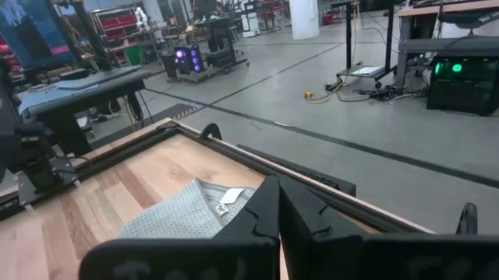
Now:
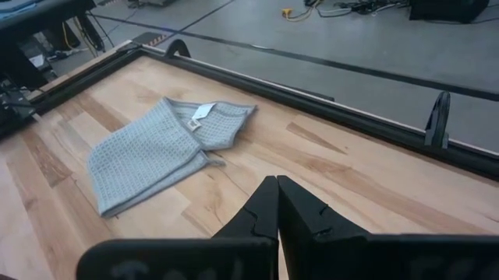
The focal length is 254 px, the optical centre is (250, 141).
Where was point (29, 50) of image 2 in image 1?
[77, 112]
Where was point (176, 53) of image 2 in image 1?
[209, 135]
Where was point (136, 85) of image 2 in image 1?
[170, 162]
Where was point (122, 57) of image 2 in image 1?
[161, 133]
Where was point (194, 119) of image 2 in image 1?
[222, 203]
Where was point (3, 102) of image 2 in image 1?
[53, 168]
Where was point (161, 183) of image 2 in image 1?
hidden
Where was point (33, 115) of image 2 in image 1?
[75, 182]
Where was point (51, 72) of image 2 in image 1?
[90, 133]
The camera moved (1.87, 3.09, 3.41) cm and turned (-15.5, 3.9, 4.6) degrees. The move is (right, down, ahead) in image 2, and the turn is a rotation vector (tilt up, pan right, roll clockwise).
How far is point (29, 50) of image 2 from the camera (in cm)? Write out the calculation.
Same point in image 1: (77, 112)
Lens distortion: small
Corrected for the turn = (77, 112) rotated by (15.5, -3.9, -4.6) degrees = (33, 52)
Shift in x = 33 - 29 = 4 px, too small to triangulate
Depth ≈ 325.3 cm
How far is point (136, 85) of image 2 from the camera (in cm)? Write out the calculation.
Same point in image 1: (170, 162)
Lens distortion: small
Corrected for the turn = (170, 162) rotated by (15.5, -3.9, -4.6) degrees = (149, 100)
Shift in y = 100 - 85 = 15 px
Pixels from centre = 100 - 141 = -41 px
Depth = (focal length * move down - pixels from centre * move ahead) / shift = (254 * 3.09 - (-41) * 3.41) / 15 = (784.86 - (-139.81)) / 15 = 924.67 / 15 = 61.6 cm
